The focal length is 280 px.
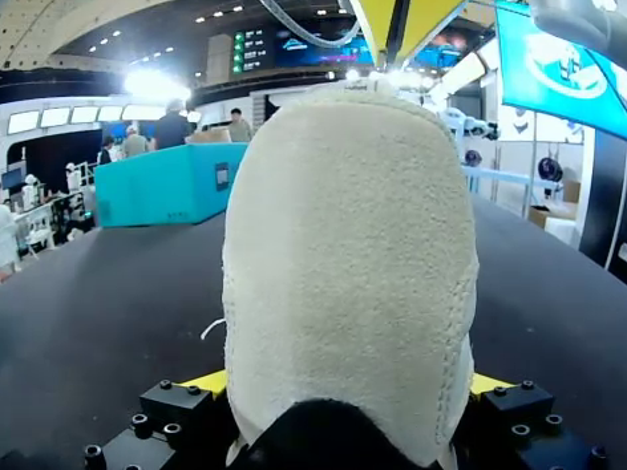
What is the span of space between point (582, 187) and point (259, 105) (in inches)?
239.45

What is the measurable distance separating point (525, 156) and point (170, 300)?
4431 mm

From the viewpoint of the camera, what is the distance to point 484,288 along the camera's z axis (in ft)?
0.713

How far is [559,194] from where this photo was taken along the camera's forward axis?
1973 mm

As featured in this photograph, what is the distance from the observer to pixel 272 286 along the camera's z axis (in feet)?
0.191

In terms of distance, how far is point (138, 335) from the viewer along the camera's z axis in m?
0.170

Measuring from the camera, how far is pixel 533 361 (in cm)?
12.2

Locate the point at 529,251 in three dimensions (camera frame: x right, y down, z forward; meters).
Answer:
(0.295, 0.015, 0.303)

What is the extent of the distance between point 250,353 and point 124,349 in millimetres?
160

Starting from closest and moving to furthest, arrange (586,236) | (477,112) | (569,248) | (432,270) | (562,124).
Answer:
1. (432,270)
2. (569,248)
3. (586,236)
4. (562,124)
5. (477,112)

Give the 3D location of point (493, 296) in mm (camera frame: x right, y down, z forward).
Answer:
(154, 51, 202)

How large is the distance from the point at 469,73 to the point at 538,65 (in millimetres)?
4455

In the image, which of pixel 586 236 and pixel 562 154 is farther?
pixel 562 154

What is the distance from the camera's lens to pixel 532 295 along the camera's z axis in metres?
0.198

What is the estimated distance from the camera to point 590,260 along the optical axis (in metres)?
0.265

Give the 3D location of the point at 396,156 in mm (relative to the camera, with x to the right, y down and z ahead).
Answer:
(17, -17, 55)

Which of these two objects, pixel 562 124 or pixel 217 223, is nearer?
pixel 217 223

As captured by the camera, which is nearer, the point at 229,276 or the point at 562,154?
the point at 229,276

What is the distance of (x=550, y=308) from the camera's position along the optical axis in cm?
17.2

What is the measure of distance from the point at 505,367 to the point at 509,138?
4.790 meters

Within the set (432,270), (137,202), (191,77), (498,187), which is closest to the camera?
(432,270)

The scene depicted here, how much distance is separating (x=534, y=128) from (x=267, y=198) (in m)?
1.595

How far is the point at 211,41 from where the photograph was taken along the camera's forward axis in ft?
16.283
